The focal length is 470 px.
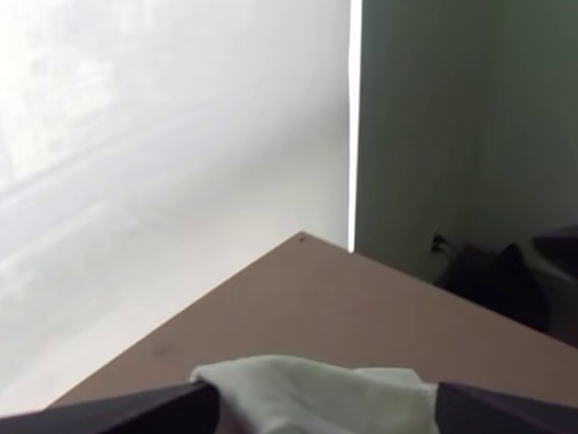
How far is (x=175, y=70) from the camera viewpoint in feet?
1.937

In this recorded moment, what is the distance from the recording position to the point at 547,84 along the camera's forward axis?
4.608 ft

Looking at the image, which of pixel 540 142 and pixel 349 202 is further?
pixel 540 142

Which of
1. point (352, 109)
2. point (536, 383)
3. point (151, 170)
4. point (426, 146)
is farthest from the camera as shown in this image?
point (426, 146)

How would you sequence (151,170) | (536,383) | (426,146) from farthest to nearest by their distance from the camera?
1. (426,146)
2. (151,170)
3. (536,383)

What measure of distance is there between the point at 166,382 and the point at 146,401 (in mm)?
481

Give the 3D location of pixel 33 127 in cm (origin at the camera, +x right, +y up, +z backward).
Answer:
(-27.7, 10.4, -45.6)

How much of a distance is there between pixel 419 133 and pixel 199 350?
2.871 feet

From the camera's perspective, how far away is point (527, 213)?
1638mm

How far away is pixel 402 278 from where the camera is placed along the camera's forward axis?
2.169 ft

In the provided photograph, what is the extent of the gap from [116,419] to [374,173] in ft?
3.442

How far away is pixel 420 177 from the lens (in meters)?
1.294

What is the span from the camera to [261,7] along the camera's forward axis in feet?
2.201

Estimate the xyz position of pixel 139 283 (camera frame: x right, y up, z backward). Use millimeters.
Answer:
(-211, -90, -639)

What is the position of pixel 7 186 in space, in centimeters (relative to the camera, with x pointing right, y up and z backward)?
(-30.4, 4.1, -44.8)

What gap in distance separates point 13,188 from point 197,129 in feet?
0.898

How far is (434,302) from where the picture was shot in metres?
0.610

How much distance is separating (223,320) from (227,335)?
28 mm

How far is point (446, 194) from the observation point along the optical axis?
1.513 m

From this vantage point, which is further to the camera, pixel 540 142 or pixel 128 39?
pixel 540 142

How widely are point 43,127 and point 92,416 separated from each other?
0.486m

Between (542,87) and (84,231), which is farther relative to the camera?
(542,87)

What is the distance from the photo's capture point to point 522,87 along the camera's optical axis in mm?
1477
